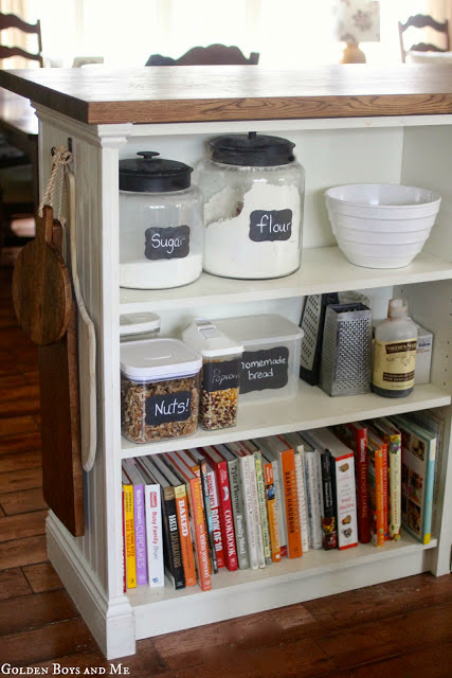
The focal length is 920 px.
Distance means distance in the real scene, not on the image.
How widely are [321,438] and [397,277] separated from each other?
1.32 ft

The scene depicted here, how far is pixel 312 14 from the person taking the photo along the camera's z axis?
5535 millimetres

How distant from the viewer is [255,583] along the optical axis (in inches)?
72.7

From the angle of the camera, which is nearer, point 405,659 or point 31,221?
point 405,659

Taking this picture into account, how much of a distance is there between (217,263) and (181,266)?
3.9 inches

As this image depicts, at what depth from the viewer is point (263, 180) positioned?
1.68 m

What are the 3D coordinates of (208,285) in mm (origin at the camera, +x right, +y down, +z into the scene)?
(-33, -98, 1681)

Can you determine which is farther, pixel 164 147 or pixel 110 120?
pixel 164 147

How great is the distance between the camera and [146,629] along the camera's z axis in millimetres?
1805

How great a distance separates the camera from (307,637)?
6.00 ft

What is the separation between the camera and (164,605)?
1.78 m

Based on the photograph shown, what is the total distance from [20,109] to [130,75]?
6.42 ft

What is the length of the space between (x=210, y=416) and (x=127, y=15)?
393cm

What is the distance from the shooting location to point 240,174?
5.53ft

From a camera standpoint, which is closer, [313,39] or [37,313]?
[37,313]

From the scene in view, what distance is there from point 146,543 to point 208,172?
2.38 feet

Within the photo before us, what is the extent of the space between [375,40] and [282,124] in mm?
4077

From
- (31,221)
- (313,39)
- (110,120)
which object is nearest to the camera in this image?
(110,120)

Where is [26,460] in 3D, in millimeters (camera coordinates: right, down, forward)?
(-551, 336, 2541)

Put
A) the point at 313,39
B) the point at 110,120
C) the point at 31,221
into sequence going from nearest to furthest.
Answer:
the point at 110,120, the point at 31,221, the point at 313,39

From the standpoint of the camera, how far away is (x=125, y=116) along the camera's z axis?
4.61 feet

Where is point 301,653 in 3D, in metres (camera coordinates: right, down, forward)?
(0.15, 0.61, 1.78)

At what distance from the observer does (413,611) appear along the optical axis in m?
1.92
